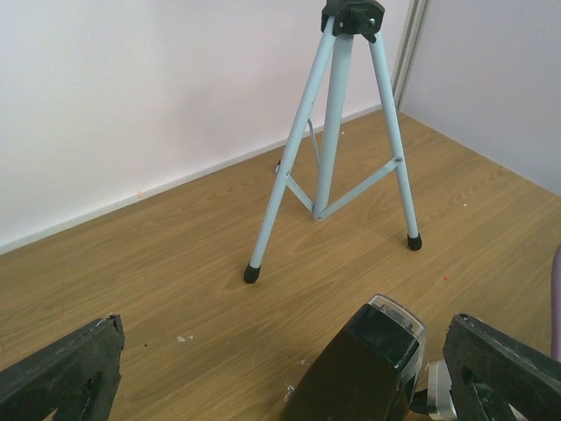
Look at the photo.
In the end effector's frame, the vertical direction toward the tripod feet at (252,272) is down.
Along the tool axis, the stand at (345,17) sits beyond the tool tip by 28 cm.
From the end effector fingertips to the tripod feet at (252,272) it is 35 cm.
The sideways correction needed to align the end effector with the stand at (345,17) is 6 cm to the right.
